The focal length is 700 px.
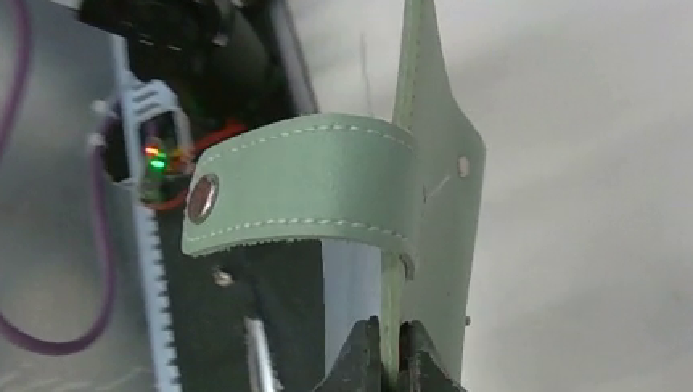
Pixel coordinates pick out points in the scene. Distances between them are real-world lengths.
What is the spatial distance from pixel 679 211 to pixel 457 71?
6.08 inches

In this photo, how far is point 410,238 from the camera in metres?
0.12

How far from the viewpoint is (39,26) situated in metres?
0.56

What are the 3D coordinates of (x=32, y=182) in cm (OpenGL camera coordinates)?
(-21.3, 0.8, -49.2)

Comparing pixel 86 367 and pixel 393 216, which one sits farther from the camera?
pixel 86 367

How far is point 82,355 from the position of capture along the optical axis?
1.360 feet

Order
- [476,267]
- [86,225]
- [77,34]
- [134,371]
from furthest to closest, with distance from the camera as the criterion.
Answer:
1. [77,34]
2. [86,225]
3. [134,371]
4. [476,267]

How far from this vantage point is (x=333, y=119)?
118mm

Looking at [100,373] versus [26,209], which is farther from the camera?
[26,209]

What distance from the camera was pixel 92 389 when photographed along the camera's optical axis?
15.81 inches

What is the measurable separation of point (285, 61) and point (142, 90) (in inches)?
4.23

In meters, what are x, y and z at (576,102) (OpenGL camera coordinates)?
(0.130, 0.053, -0.387)

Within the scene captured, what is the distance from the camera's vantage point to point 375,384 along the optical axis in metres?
0.10

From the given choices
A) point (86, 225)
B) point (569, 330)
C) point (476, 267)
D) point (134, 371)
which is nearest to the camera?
point (569, 330)

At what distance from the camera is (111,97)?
1.654 ft

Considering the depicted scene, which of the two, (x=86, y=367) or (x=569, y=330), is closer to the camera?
(x=569, y=330)

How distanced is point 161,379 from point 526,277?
0.21 m

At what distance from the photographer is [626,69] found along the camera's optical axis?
386 millimetres

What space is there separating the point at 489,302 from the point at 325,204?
0.26 m

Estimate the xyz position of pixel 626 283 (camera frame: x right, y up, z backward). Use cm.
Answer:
(13.9, -4.3, -33.3)

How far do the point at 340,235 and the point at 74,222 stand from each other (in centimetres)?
39.2

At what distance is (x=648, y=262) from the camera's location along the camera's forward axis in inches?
13.15
